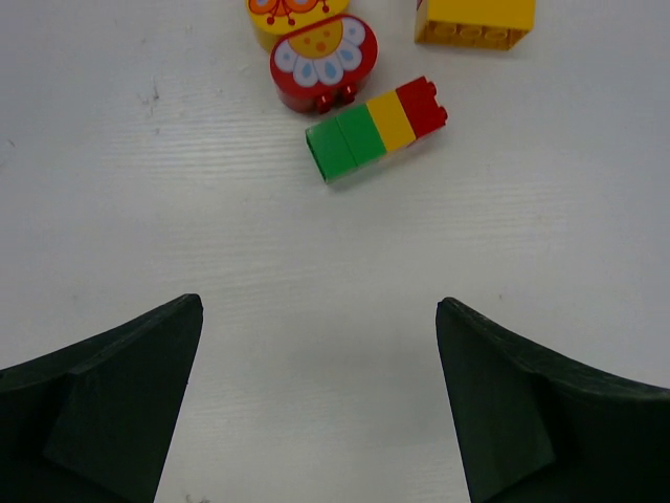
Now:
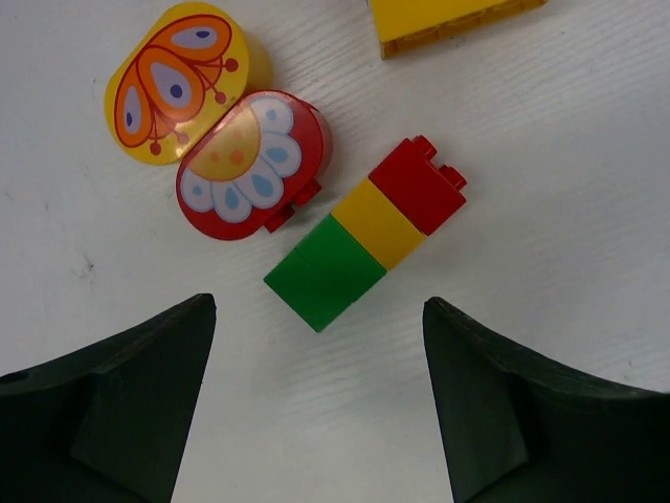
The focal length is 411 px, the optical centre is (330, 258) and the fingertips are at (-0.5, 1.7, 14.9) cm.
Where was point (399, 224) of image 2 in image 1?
[404, 124]
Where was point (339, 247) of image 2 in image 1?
[363, 125]
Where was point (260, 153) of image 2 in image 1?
[336, 50]
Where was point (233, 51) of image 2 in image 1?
out of view
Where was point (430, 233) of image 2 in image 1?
[419, 136]
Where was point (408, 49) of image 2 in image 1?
[431, 42]
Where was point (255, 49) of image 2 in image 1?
out of view
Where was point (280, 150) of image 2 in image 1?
[349, 53]
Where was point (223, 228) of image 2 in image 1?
[293, 88]
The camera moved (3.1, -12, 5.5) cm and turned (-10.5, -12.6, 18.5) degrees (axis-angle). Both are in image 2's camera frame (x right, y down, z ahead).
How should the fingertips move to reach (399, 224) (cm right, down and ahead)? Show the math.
In image 1: (404, 124)
Lens distortion: small
Without the rotation = (404, 124) rotated by (10.5, 12.6, -18.5) degrees = (444, -11)
Shift in y = -11 - 224 = -235 px
Pixels from centre = -11 - 258 = -269 px
Depth = (focal length * move down - pixels from centre * move ahead) / shift = (411 * (-12) - (-269) * 5.5) / (-235) = (-4932 - (-1479.5)) / (-235) = -3452.5 / (-235) = 14.7 cm
Right of the camera = (x - centre x) * depth / focal length = (399 - 330) * 14.7 / 411 = 2.5 cm
Down from the camera = (y - centre y) * depth / focal length = (224 - 258) * 14.7 / 411 = -1.2 cm
From the fingertips = (right, down, depth) - fingertips = (2.5, -1.2, 14.7) - (-0.5, 1.7, 14.9) = (3.0, -2.9, -0.2) cm
If I closed now, would that point be between the fingertips? no
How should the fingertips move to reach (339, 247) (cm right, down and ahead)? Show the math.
In image 1: (363, 125)
Lens distortion: small
Without the rotation = (363, 125) rotated by (10.5, 12.6, -18.5) degrees = (399, 11)
Shift in y = 11 - 247 = -236 px
Pixels from centre = 11 - 258 = -247 px
Depth = (focal length * move down - pixels from centre * move ahead) / shift = (411 * (-12) - (-247) * 5.5) / (-236) = (-4932 - (-1358.5)) / (-236) = -3573.5 / (-236) = 15.1 cm
Right of the camera = (x - centre x) * depth / focal length = (339 - 330) * 15.1 / 411 = 0.3 cm
Down from the camera = (y - centre y) * depth / focal length = (247 - 258) * 15.1 / 411 = -0.4 cm
From the fingertips = (right, down, depth) - fingertips = (0.3, -0.4, 15.1) - (-0.5, 1.7, 14.9) = (0.8, -2.1, 0.2) cm
If I closed now, would that point be between the fingertips? no
